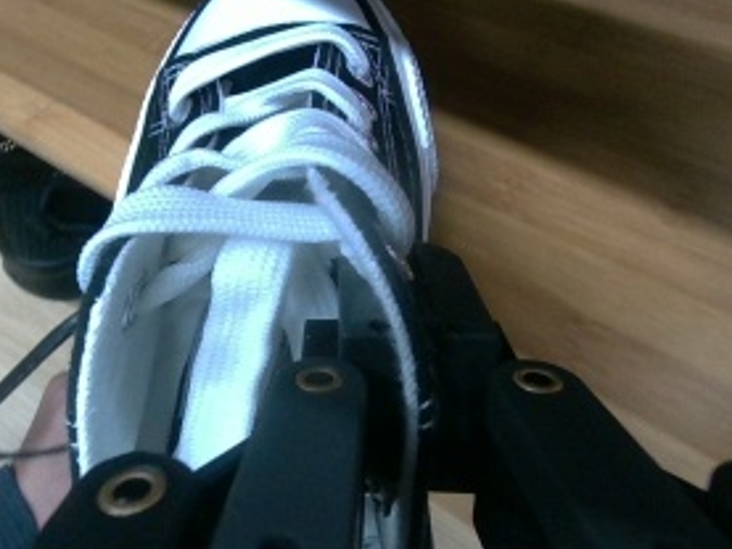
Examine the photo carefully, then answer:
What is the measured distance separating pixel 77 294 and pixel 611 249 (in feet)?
1.065

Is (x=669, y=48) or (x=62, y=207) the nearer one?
(x=669, y=48)

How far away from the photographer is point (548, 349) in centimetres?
16.2

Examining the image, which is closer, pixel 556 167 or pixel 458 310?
pixel 458 310

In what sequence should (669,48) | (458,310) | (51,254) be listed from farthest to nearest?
(51,254) → (669,48) → (458,310)

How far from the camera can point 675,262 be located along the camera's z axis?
173mm

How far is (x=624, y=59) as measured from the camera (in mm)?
215

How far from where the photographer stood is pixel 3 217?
0.319 meters

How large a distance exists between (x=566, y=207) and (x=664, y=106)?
0.189 ft

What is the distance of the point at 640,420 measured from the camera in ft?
0.487

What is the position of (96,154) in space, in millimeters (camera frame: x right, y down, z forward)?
(-97, -43, 200)

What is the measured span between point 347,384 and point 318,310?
2.7 cm

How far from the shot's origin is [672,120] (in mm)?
200

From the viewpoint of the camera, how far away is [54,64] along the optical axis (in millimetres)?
230

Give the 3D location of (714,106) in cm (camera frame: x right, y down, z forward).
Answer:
(12.0, -5.8, 20.1)

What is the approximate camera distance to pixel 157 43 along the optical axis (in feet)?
0.768

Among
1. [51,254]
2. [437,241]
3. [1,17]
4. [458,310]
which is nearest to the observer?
[458,310]

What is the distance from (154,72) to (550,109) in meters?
0.154

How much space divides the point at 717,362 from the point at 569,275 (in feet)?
0.143

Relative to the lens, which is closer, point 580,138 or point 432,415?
point 432,415

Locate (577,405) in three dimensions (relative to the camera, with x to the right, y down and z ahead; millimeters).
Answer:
(25, 16, 70)

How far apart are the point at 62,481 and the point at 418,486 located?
0.813 feet

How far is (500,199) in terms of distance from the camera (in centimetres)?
18.8
